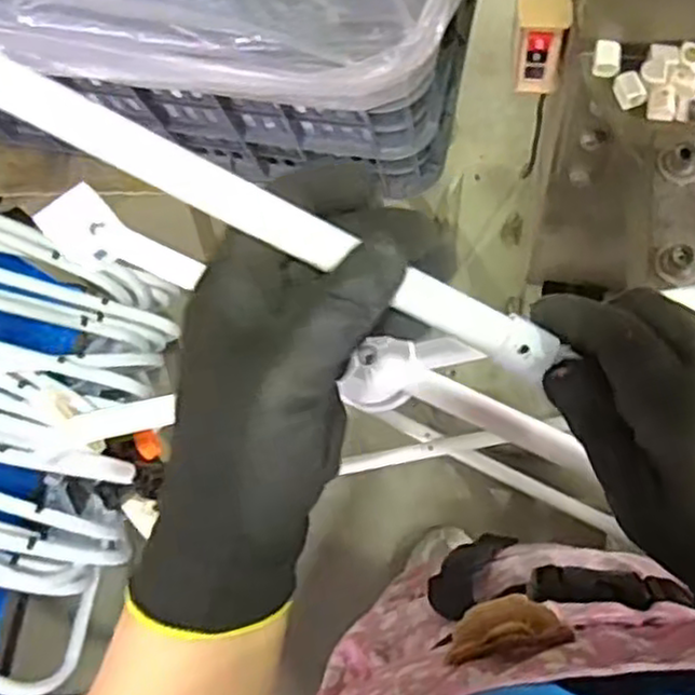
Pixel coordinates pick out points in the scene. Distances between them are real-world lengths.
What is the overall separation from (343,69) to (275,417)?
40.2 centimetres

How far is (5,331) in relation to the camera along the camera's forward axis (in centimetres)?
102.0

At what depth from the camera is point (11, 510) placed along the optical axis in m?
0.96

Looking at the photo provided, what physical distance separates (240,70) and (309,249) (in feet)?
1.28

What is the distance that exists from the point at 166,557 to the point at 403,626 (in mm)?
251

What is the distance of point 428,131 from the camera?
74.0 cm

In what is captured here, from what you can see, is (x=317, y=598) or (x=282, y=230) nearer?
(x=282, y=230)

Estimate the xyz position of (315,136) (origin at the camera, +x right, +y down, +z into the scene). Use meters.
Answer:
(-0.028, -0.208, 0.742)

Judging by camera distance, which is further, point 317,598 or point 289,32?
point 317,598

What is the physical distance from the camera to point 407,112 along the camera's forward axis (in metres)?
0.67

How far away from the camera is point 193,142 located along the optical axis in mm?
835

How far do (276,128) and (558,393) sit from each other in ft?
1.86

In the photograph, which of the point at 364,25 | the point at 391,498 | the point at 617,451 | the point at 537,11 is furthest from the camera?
the point at 391,498

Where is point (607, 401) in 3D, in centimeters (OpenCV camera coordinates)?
(9.1, 1.9, 25.4)

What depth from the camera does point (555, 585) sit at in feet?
1.28

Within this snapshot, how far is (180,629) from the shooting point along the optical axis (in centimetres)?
28.3

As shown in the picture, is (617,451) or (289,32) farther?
(289,32)

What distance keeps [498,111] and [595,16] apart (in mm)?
1001

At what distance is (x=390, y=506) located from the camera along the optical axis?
144.4 cm

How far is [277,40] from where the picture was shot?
1.838 feet

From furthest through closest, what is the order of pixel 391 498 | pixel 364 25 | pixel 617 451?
1. pixel 391 498
2. pixel 364 25
3. pixel 617 451

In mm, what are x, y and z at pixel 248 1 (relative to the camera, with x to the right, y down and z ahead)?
(-66, -239, 522)

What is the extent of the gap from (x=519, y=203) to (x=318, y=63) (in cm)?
89.3
